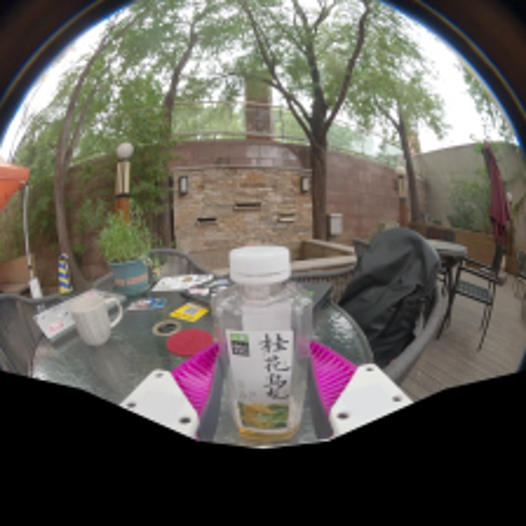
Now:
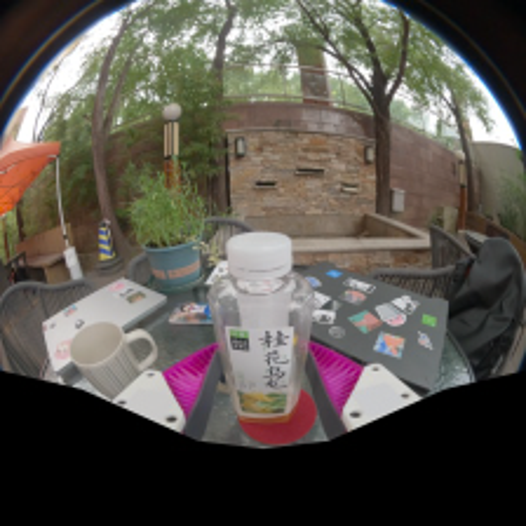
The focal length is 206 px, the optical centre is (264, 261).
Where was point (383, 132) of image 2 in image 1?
[319, 161]
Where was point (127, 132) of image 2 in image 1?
[85, 167]
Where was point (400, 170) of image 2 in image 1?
[336, 195]
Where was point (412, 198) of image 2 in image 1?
[350, 220]
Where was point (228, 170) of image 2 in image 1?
[173, 207]
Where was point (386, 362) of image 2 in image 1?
hidden
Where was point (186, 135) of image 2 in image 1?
[136, 173]
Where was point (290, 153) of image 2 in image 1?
[229, 189]
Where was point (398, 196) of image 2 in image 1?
[335, 219]
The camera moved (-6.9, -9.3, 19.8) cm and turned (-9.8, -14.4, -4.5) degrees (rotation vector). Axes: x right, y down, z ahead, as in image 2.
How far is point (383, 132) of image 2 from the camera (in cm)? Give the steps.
Match in image 1: (319, 161)
Lens distortion: too large to triangulate
Estimated depth ≈ 263.1 cm
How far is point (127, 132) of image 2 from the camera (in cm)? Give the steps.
Match in image 1: (85, 167)
Lens distortion: too large to triangulate
Estimated depth ≈ 202.9 cm
